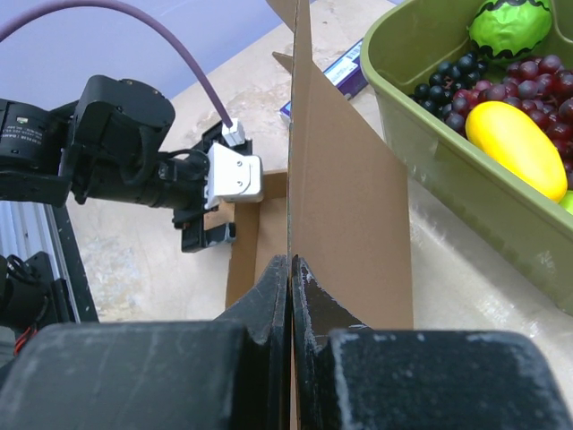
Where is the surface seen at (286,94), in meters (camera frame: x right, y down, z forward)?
(-0.013, -0.216, 0.603)

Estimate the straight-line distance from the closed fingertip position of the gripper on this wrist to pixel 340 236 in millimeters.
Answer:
63

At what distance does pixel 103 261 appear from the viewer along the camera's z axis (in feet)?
1.796

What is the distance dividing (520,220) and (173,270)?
0.425 m

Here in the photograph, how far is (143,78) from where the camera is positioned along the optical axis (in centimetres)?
65.9

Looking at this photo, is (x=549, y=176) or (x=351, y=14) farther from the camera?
(x=351, y=14)

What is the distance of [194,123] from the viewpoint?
0.634 meters

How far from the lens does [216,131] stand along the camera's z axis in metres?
0.395

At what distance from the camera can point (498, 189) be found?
0.925 ft

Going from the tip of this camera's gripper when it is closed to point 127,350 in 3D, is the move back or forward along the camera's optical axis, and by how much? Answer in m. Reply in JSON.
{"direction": "back", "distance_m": 0.117}

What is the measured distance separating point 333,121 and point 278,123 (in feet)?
1.245

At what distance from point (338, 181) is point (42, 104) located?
62.9cm

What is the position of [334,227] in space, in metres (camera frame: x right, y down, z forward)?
(0.023, 0.004, 0.198)

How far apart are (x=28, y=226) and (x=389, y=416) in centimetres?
77.4

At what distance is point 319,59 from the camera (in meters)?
0.621

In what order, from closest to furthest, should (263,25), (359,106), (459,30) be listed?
(459,30) → (359,106) → (263,25)

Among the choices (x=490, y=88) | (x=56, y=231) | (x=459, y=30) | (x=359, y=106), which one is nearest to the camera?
(x=490, y=88)

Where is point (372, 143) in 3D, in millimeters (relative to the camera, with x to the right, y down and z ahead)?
(63, -61, 278)

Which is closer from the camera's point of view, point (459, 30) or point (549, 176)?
point (549, 176)

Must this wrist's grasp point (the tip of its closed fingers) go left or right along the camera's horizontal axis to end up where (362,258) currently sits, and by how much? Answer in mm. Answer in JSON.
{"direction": "right", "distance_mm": 46}

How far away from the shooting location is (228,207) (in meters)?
0.406

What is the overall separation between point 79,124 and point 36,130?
0.146 feet

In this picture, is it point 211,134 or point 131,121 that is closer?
point 131,121

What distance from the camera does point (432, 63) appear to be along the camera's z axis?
45.3 centimetres

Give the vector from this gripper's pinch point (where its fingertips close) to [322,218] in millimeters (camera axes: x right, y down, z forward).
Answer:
(17, -19, 38)

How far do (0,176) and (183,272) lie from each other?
26.2 centimetres

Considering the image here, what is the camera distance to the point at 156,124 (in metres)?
0.288
